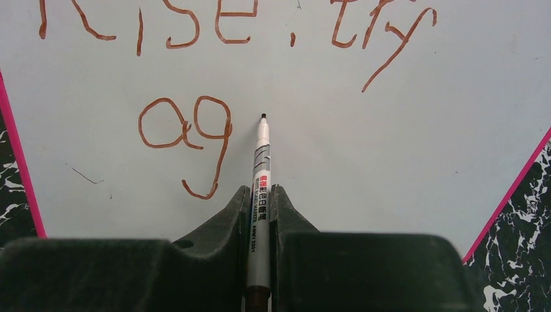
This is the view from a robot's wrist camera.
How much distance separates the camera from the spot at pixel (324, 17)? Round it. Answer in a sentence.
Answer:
In camera coordinates, the spot at pixel (324, 17) has a depth of 0.18 m.
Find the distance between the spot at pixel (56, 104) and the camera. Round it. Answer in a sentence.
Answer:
The distance between the camera and the spot at pixel (56, 104) comes out to 0.19 m.
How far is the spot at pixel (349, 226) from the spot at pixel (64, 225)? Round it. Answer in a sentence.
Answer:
A straight line from the spot at pixel (349, 226) to the spot at pixel (64, 225) would be 0.25 m long.
